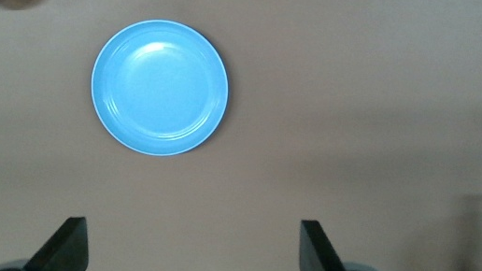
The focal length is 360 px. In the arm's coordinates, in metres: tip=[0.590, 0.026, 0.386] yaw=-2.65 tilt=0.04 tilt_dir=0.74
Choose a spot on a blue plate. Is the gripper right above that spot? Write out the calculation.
Blue plate: at (159, 77)
Spot straight below the gripper: (220, 106)
Offset right in the picture ≈ -0.090 m
Offset up in the picture ≈ 0.044 m
Picture right, in the arm's axes = (cos(yaw), sin(yaw)) = (cos(-2.65), sin(-2.65)) = (-0.882, -0.472)
Picture up, in the arm's axes = (-sin(yaw), cos(yaw)) = (0.472, -0.882)
Move = offset right × picture right + offset up × picture up = -0.090 × (-0.882, -0.472) + 0.044 × (0.472, -0.882) = (0.100, 0.004) m
Target = tip + move = (0.590, 0.026) + (0.100, 0.004) = (0.690, 0.030) m
Length of the move = √(0.100² + 0.004²) = 0.100 m
Lined up (within 0.02 m)? 0.100 ≥ 0.02, so no
